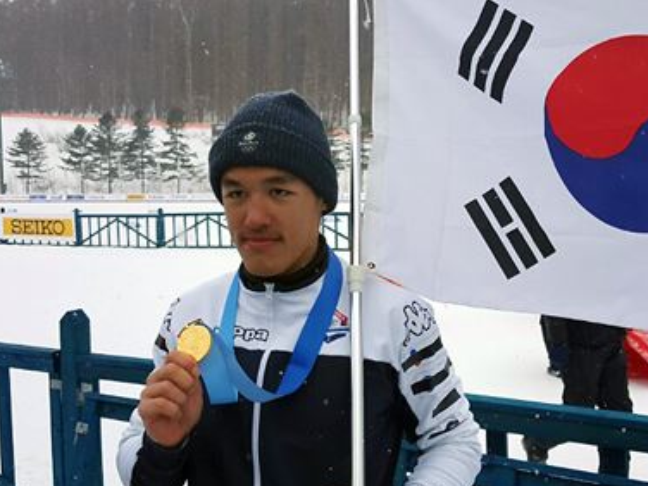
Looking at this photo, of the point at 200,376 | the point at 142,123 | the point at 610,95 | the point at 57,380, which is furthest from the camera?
the point at 142,123

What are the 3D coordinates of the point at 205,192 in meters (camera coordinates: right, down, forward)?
(-9.41, -4.09, 60.41)

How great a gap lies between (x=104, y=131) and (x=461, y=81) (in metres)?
69.6

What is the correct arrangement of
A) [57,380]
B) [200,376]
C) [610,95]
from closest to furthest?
[200,376], [610,95], [57,380]

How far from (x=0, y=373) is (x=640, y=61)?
9.36 ft

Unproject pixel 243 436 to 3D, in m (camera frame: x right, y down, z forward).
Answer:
(-0.16, 0.38, 1.50)

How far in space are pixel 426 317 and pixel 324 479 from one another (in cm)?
38

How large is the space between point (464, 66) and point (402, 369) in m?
1.10

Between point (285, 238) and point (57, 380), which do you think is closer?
point (285, 238)

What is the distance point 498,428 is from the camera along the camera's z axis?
2344mm

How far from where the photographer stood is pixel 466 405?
5.15 feet

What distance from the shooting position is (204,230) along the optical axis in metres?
24.6

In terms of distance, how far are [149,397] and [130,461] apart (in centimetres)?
28

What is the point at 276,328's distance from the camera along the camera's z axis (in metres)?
1.55

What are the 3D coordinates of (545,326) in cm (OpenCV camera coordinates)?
(148, 56, 489)

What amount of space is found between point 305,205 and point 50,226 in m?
21.9

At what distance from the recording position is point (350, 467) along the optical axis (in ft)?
4.89

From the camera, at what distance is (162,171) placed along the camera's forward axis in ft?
220

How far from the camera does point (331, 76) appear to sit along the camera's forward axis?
78.1 metres

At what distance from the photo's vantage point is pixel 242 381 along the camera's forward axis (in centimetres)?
141

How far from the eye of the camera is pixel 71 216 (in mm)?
22432

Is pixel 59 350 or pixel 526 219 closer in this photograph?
pixel 526 219

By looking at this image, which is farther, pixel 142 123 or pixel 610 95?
pixel 142 123
